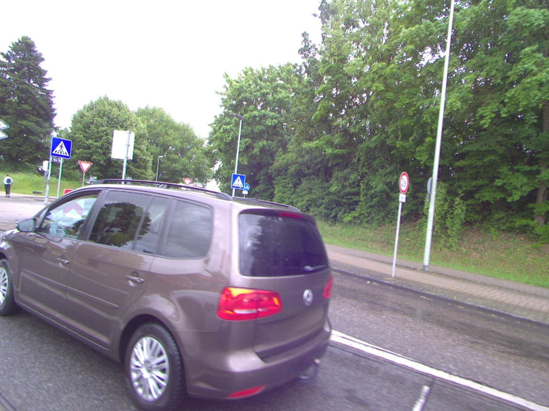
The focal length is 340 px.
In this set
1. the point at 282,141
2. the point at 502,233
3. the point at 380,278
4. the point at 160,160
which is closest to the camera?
the point at 380,278

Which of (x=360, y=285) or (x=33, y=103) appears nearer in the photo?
(x=360, y=285)

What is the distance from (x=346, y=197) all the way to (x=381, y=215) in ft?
9.06

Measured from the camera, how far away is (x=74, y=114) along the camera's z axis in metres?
50.8

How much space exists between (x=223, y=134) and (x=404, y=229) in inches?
640

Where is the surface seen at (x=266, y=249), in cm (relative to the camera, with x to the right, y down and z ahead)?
(-8, 46, 368)

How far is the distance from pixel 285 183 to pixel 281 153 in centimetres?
237

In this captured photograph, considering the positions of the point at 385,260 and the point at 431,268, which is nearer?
the point at 431,268

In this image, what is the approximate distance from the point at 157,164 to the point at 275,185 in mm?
54617

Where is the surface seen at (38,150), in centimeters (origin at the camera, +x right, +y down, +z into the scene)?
(-3382, -761, 5062)

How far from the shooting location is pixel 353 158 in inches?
799

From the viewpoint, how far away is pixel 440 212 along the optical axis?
15.3 meters

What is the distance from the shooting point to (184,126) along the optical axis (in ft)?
256

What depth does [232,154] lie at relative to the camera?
29.6m

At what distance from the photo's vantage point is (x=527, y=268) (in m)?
12.7

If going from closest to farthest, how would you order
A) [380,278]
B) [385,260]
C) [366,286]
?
[366,286] < [380,278] < [385,260]

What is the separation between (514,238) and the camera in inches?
564

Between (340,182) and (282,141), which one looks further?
(282,141)

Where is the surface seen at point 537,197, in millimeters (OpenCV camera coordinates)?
(11203, -322, 13872)

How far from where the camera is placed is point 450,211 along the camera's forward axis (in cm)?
1520

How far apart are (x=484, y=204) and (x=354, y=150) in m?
7.62

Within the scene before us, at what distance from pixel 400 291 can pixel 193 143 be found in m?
71.2

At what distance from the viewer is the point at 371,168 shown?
751 inches
